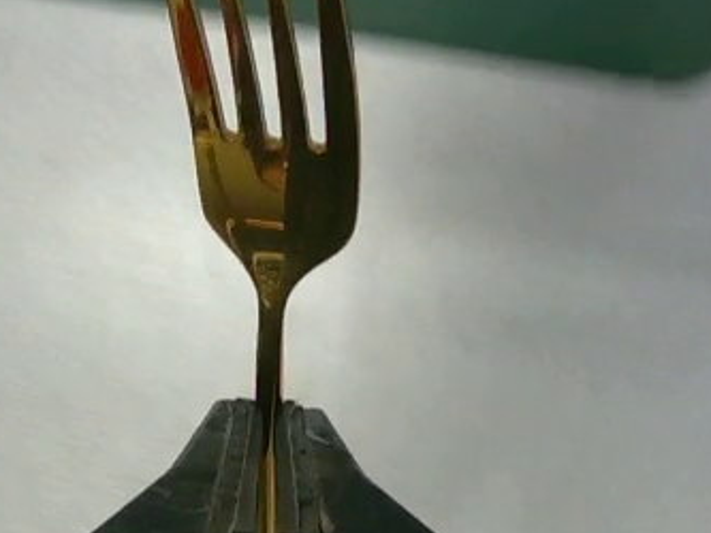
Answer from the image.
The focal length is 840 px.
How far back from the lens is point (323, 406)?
0.262 metres or so.
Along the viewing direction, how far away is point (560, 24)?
0.223 metres, roughly.
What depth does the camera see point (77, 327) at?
Maybe 0.265 metres.
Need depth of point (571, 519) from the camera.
Roughly 0.262 metres.
